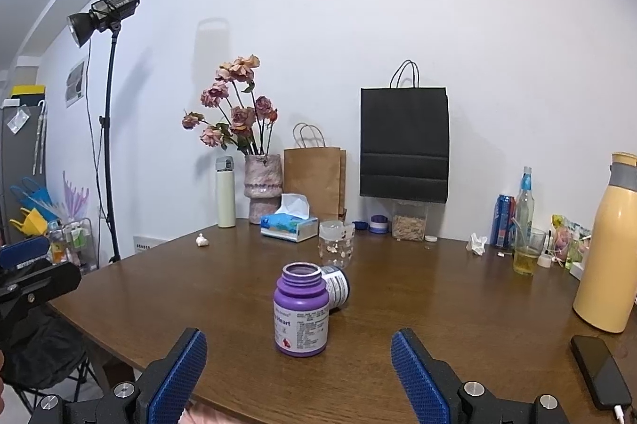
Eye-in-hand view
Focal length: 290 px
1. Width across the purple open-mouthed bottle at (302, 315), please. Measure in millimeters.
61 mm
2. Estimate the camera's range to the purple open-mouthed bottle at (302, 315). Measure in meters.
0.299 m
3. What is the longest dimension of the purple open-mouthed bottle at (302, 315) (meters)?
0.110 m
